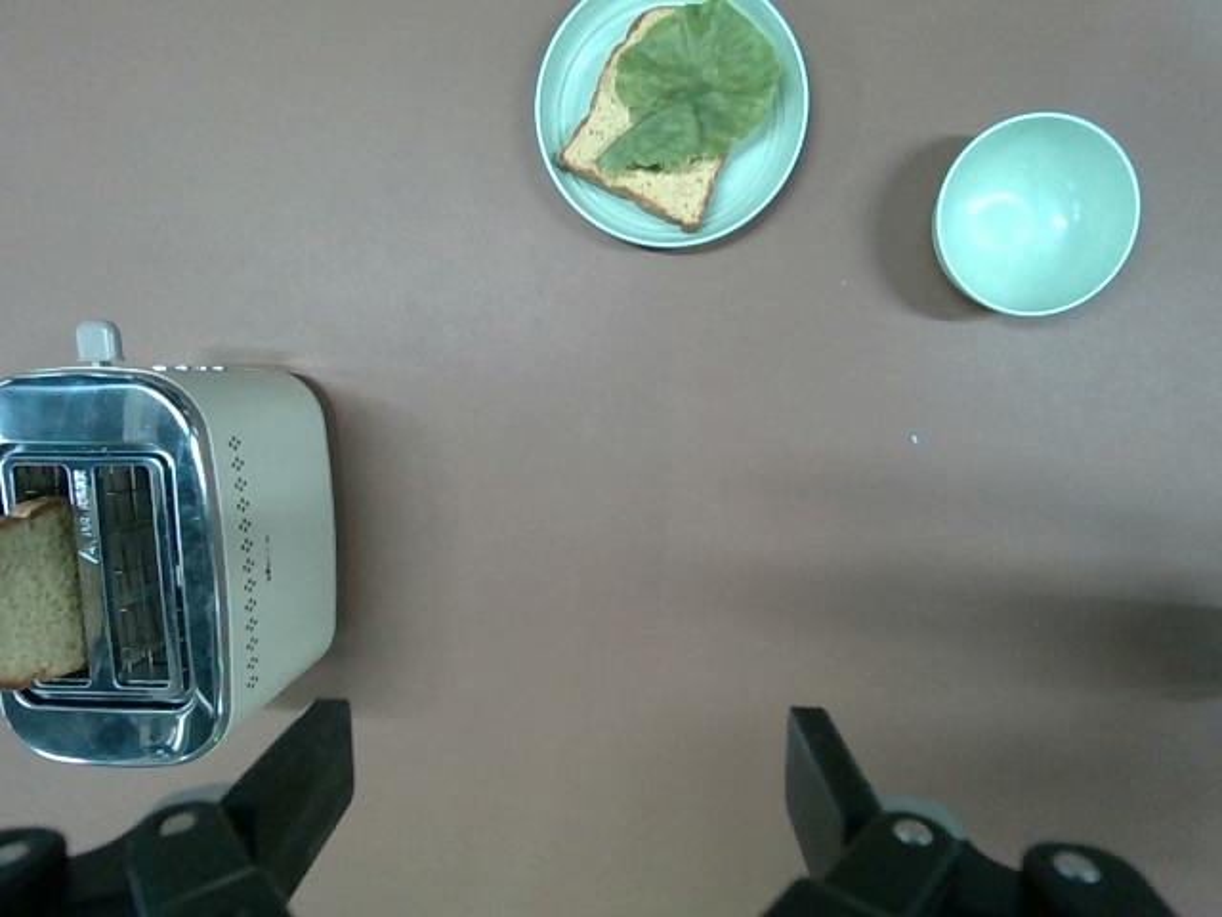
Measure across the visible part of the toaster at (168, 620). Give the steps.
Physical size ≈ 25.0 cm
Edges: (168, 365), (168, 763)
Apparent size = 763 - 365 = 398 px
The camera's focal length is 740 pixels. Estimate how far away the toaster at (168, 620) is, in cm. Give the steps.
Depth = focal length × physical size / apparent size = 740 × 25.0 / 398 = 46.5 cm
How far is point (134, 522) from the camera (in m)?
0.45
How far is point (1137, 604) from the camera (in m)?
0.58
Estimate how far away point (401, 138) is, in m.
0.57
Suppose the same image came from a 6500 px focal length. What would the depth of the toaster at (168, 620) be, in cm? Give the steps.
Depth = focal length × physical size / apparent size = 6500 × 25.0 / 398 = 408.3 cm
